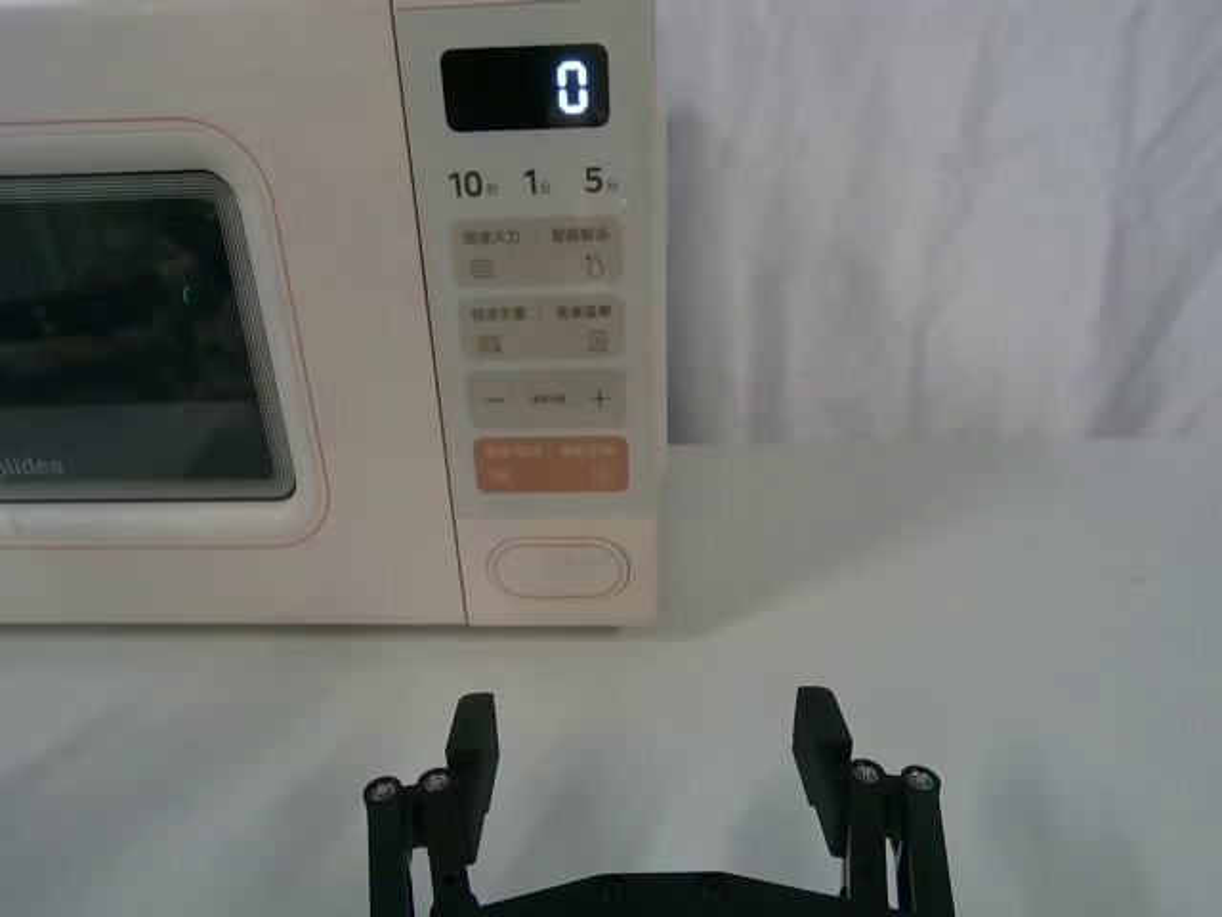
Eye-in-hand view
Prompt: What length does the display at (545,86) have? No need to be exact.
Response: Around 2 inches, longest side.

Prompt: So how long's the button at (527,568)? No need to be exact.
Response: Estimated 2 inches.

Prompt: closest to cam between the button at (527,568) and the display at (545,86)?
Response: The display, it seems.

